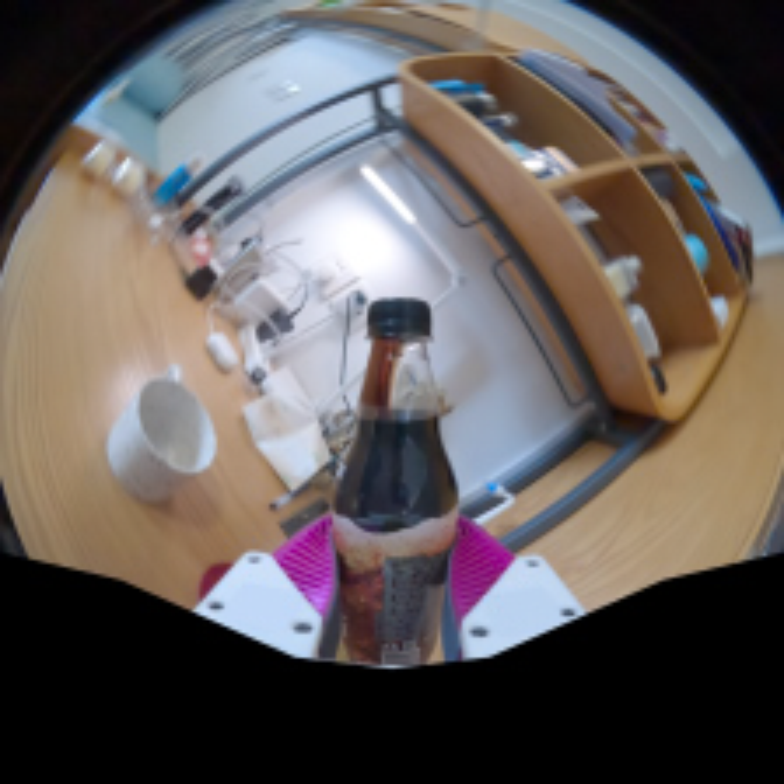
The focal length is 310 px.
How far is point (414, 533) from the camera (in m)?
0.097
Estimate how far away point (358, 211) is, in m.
0.599
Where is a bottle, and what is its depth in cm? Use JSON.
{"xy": [397, 498], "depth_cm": 9.9}
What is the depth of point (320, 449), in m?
0.412
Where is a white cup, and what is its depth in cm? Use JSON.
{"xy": [166, 435], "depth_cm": 21.3}
